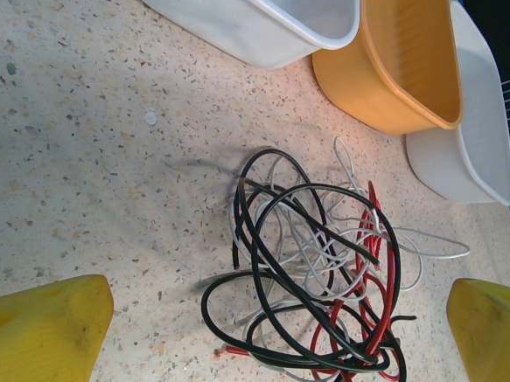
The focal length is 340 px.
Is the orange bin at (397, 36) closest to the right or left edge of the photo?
right
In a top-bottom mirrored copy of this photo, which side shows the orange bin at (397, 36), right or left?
right
